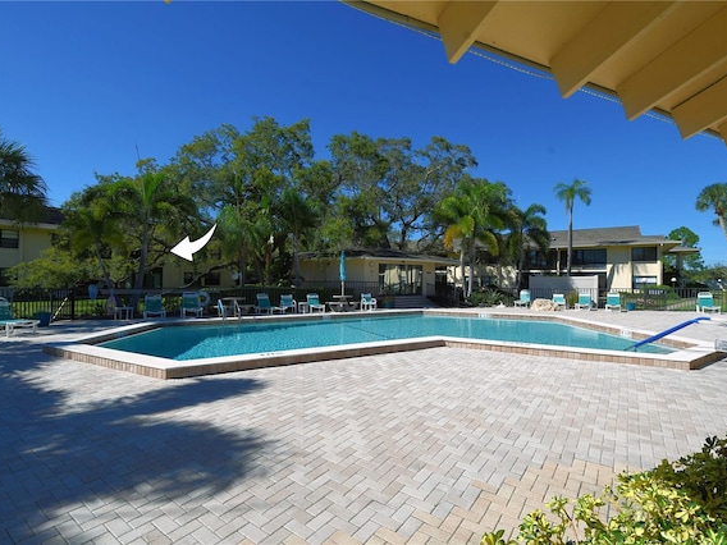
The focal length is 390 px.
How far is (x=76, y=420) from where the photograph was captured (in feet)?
15.1

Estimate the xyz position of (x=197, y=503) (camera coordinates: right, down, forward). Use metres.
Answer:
(-1.25, 1.74, 2.92)

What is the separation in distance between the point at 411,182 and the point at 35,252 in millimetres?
27306

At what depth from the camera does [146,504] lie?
2.90m

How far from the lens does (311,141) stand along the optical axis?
28.8m

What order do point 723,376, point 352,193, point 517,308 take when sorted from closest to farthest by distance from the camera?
point 723,376 → point 517,308 → point 352,193

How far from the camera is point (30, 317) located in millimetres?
13446

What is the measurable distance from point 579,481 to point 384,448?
5.67ft

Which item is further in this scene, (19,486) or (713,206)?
(713,206)

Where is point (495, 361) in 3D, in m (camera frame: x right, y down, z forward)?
(2.83, 1.90, 8.36)

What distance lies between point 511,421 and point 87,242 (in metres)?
17.2

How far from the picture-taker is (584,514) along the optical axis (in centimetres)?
154

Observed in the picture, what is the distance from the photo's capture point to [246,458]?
3657mm

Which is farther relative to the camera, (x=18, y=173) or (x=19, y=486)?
(x=18, y=173)

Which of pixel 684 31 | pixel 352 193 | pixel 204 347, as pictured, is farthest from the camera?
pixel 352 193

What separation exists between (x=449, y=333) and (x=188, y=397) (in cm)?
1142

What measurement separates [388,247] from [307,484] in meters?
32.5

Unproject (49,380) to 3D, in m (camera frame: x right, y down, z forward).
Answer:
(-5.25, 1.80, 6.40)

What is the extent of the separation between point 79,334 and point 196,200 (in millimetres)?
14887

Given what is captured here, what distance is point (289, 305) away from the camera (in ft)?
64.2

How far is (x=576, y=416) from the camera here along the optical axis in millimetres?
4985

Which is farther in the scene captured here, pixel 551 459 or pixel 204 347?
pixel 204 347

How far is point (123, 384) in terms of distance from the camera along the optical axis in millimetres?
6260
